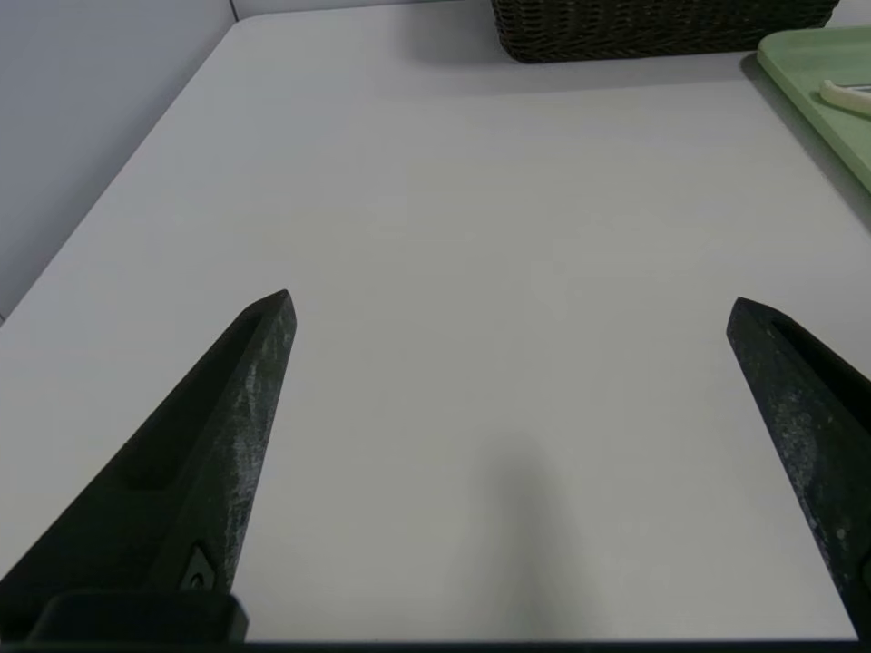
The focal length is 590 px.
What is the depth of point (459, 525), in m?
0.19
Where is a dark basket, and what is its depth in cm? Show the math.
Pixel: (552, 30)
Edges: (499, 31), (778, 31)
Span in the image = 778 − 499 = 279 px
Real span ≈ 20.2 cm
Depth = focal length × real span / span in the image = 590 × 20.2 / 279 = 42.7 cm
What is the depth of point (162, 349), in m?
0.26
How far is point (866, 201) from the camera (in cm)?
29.5
